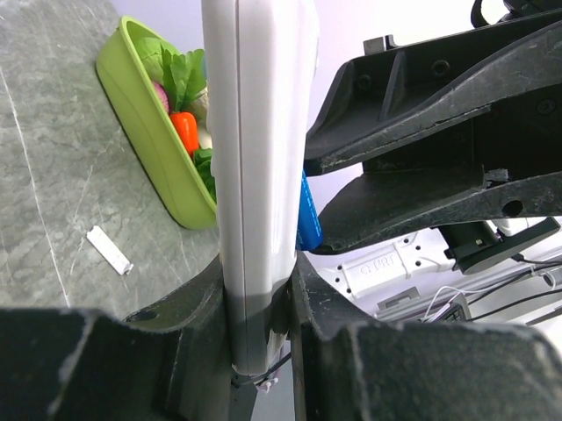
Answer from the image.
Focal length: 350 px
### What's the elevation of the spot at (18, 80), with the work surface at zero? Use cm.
0.0 cm

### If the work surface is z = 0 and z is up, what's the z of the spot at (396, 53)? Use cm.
29.6 cm

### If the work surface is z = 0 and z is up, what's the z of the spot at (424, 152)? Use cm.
29.3 cm

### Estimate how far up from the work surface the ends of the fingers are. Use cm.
21.2 cm

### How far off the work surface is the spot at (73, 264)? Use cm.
0.0 cm

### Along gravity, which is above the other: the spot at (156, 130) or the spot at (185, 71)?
the spot at (185, 71)

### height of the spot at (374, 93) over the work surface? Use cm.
28.3 cm

